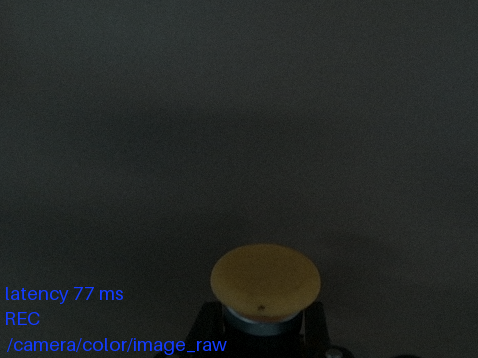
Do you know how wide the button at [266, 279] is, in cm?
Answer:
3.9 cm
